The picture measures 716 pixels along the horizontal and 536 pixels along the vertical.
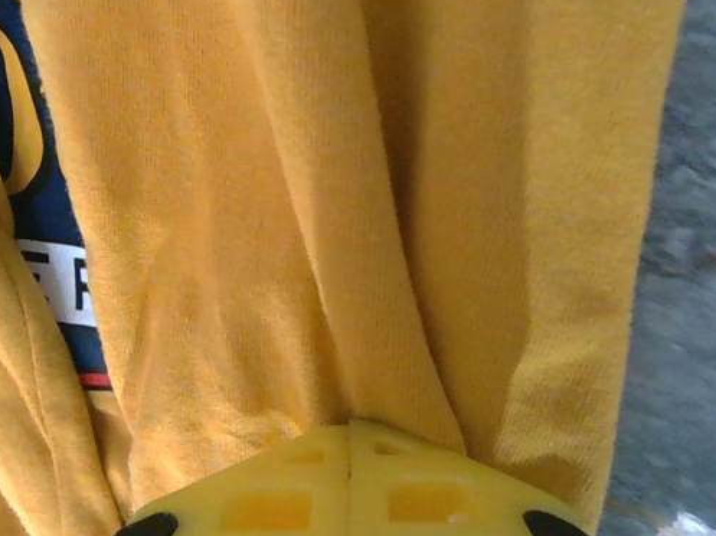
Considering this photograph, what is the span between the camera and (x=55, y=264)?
4.97 inches

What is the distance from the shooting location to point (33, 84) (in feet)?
0.380

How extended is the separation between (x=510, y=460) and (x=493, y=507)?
14 millimetres

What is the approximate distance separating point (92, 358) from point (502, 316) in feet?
0.317

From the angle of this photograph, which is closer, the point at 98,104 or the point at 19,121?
the point at 98,104

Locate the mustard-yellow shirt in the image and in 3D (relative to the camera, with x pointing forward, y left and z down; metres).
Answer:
(313, 180), at (0.075, 0.006, -0.012)

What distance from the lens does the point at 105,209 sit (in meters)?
0.105

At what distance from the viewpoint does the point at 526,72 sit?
2.67 inches

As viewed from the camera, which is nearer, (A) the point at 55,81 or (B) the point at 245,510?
(B) the point at 245,510

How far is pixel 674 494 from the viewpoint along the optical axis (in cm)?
7.5

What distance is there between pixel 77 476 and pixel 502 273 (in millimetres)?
115

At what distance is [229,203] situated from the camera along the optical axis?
3.73 inches

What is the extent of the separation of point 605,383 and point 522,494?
0.059 ft

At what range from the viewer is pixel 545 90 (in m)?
0.067

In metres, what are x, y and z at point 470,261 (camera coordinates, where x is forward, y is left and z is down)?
(0.077, -0.015, -0.001)

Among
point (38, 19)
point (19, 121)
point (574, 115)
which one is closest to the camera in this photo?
point (574, 115)

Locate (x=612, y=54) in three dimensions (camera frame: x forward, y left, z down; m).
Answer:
(0.064, -0.029, -0.025)

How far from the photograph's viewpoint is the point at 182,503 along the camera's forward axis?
7.0 cm
